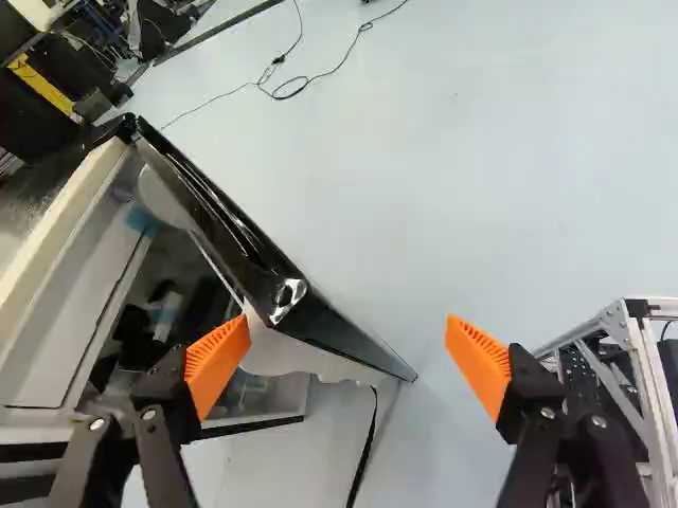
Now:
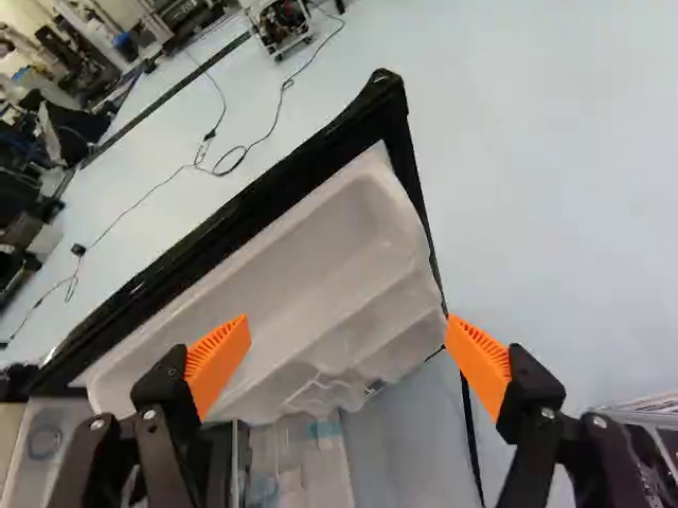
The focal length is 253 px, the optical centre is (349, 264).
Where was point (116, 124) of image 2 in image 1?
[195, 30]
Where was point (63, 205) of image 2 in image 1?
[131, 94]
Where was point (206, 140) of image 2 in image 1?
[274, 63]
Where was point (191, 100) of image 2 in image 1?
[270, 22]
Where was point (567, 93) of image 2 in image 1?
[628, 101]
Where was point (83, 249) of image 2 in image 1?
hidden
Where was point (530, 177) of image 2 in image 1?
[559, 167]
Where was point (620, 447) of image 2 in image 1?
on the gripper
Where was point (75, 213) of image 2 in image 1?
[140, 104]
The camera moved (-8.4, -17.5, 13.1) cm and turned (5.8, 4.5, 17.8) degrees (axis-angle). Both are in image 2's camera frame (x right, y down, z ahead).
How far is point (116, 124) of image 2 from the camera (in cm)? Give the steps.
In image 1: (195, 30)
Lens distortion: too large to triangulate
Estimated depth ≈ 378.8 cm
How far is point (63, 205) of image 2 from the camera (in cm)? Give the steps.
In image 1: (131, 94)
Lens distortion: too large to triangulate
Estimated depth ≈ 309.8 cm
